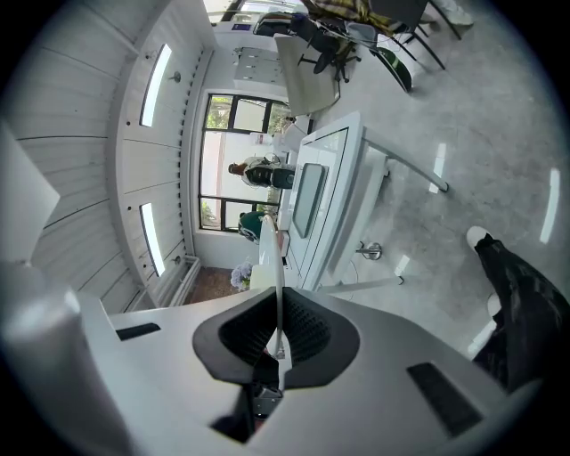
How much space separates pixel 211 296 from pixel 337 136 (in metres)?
3.765

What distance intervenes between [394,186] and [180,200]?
3929 millimetres

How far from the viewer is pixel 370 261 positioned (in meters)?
1.089

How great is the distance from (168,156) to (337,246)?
3264mm

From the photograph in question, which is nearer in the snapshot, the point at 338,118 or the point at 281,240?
the point at 281,240

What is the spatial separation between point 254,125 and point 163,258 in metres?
3.708

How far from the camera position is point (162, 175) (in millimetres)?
1986

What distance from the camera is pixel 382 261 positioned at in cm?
95.9

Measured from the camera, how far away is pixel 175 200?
2636mm

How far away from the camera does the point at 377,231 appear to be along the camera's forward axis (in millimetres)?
1056

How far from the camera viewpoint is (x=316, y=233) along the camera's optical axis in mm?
523

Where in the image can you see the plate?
[278, 259]

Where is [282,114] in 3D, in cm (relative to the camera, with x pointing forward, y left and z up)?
(280.4, 1.0, 273.0)

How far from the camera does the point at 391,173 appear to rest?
3.023ft

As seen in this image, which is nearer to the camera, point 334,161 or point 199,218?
point 334,161

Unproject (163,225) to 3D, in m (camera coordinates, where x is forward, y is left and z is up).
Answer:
(2.248, 2.471, -0.030)

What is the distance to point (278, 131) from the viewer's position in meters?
2.952
